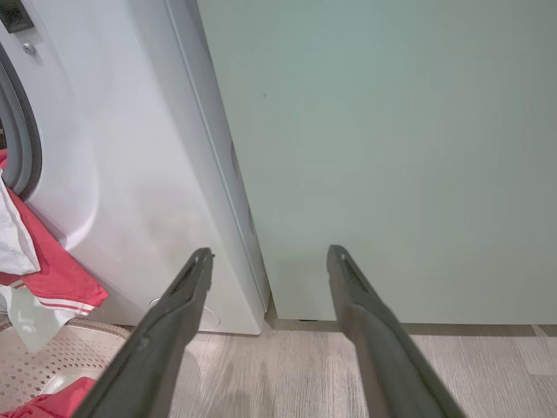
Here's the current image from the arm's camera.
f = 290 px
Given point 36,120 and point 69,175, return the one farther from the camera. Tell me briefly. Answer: The farther one is point 69,175.
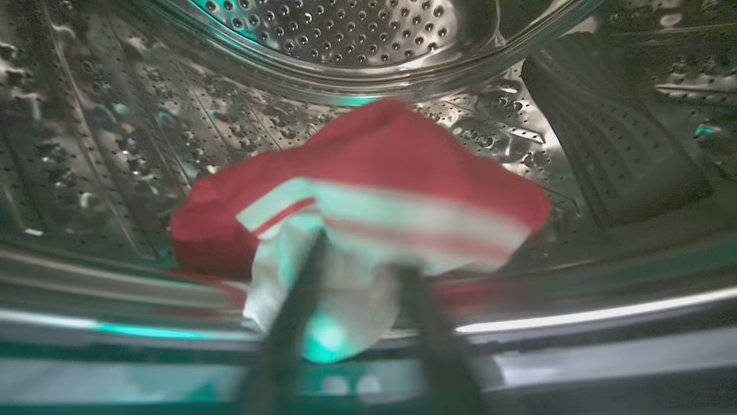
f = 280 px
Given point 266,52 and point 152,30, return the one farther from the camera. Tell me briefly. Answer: The farther one is point 266,52.
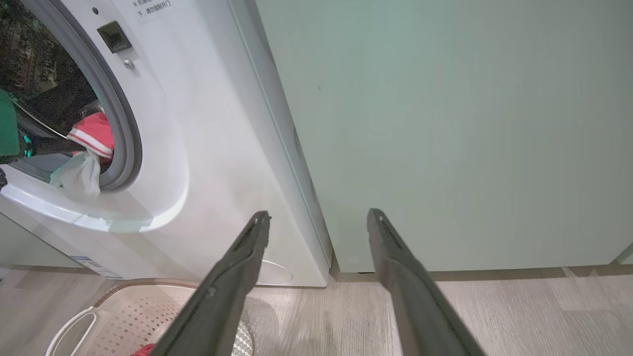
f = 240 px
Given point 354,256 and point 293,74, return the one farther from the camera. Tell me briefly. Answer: The farther one is point 354,256.
